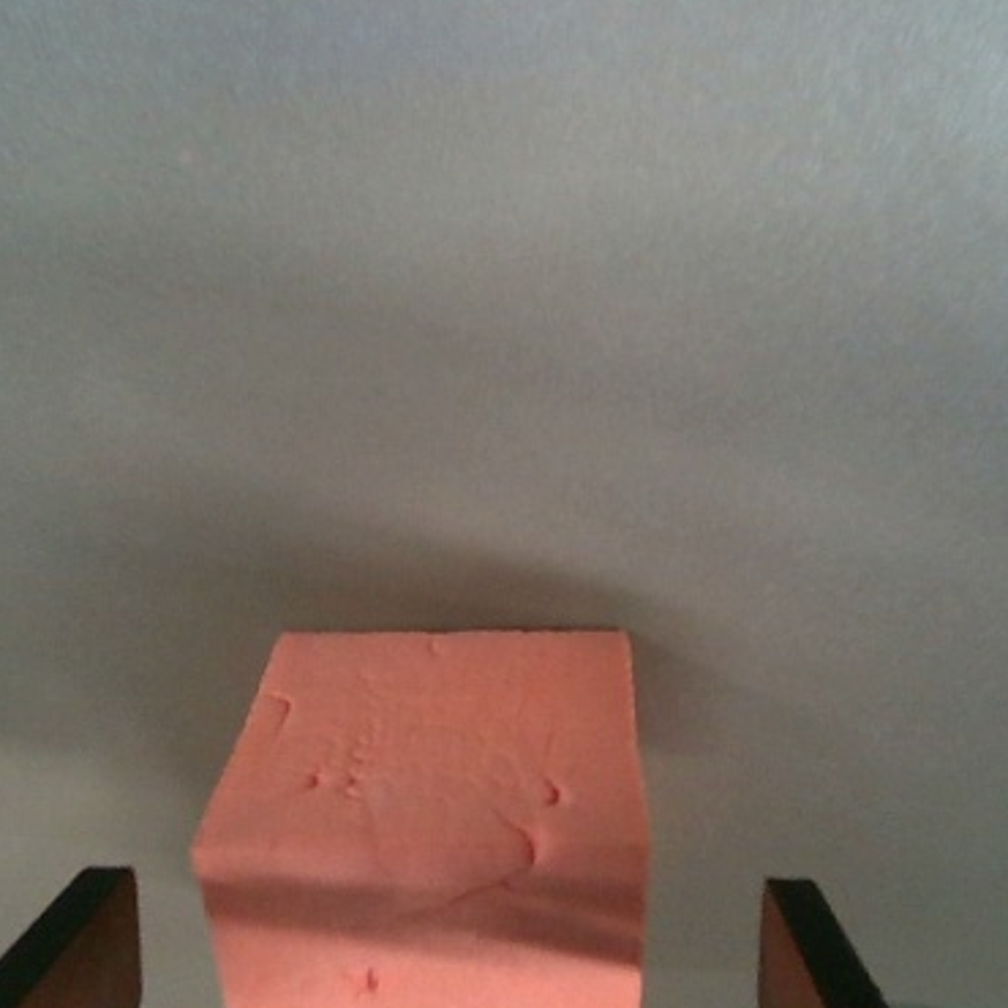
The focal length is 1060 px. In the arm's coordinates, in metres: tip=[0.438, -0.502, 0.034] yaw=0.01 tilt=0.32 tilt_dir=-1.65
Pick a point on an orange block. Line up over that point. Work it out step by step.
Orange block: pixel (429, 894)
Going straight down, the gripper lands at: (451, 936)
Offset right in the image: about 0.000 m
Offset up in the image: about 0.028 m
Image right, in the arm's axes = (cos(yaw), sin(yaw)) = (cos(0.01), sin(0.01)) = (1.000, 0.010)
Image up, in the arm's axes = (-sin(yaw), cos(yaw)) = (-0.010, 1.000)
Move = offset right * image right + offset up * image up = 0.000 * (1.000, 0.010) + 0.028 * (-0.010, 1.000) = (0.000, 0.028) m
Target = tip + move = (0.438, -0.502) + (0.000, 0.028) = (0.438, -0.474) m
Distance to move = sqrt(0.000^2 + 0.028^2) = 0.028 m
Lined up already (within 0.02 m)? 0.028 >= 0.02, so no
